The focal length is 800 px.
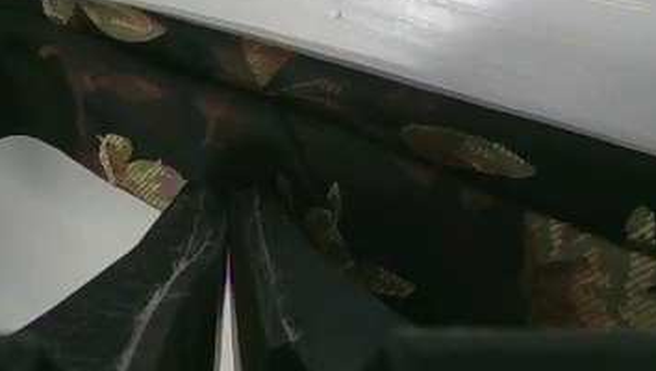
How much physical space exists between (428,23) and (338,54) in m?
0.02

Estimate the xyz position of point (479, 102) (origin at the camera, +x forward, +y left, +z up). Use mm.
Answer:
(125, -23, 13)

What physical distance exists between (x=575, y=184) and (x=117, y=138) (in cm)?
8.5

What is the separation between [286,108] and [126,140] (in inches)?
1.43

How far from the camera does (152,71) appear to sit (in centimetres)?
14.4

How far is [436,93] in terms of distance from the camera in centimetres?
12.7

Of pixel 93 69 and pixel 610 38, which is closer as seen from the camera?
pixel 610 38

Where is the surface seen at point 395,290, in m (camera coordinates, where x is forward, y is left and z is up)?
(0.132, -0.010, -0.016)

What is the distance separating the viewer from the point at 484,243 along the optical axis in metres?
0.12

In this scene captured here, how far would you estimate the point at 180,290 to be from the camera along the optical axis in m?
0.09

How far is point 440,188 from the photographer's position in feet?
0.41

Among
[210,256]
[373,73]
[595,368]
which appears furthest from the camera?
[373,73]

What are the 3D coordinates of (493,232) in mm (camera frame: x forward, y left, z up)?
(121, -24, -7)

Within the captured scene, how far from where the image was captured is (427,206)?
125mm

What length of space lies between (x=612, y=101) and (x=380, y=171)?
35mm

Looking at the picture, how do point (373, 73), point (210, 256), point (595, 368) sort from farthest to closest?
point (373, 73) > point (210, 256) > point (595, 368)

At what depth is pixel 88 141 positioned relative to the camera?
15.8 cm

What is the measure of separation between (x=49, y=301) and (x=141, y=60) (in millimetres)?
94

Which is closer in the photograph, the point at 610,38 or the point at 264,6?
the point at 610,38

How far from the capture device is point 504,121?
0.12m

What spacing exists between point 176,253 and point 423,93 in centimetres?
4.7

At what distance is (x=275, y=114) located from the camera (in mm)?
135

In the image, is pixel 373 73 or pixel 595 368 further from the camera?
pixel 373 73
